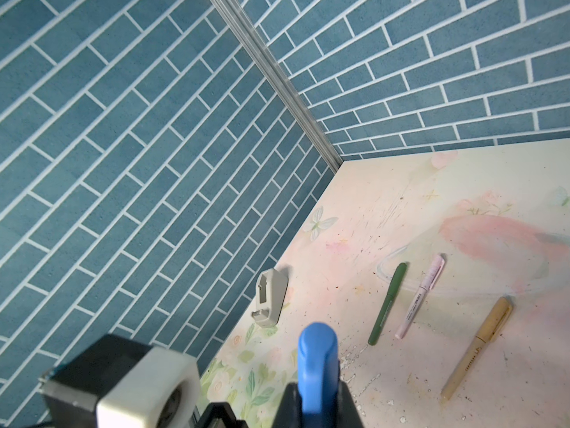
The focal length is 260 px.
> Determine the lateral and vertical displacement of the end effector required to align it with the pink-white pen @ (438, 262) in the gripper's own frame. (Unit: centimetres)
Right by 20.1 centimeters, down by 12.2 centimeters.
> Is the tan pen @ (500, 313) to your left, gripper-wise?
No.
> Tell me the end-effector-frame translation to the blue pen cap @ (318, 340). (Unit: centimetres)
Right by 0.3 centimeters, up by 2.8 centimeters, back by 0.3 centimeters.
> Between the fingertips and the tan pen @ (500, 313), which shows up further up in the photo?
The tan pen @ (500, 313).
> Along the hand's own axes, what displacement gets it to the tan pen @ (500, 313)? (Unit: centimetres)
Right by 23.4 centimeters, down by 12.9 centimeters, forward by 19.2 centimeters.
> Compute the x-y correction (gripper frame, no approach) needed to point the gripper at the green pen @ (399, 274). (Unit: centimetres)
Right by 15.0 centimeters, down by 15.5 centimeters.
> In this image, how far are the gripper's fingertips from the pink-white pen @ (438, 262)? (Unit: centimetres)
37.8 centimeters.
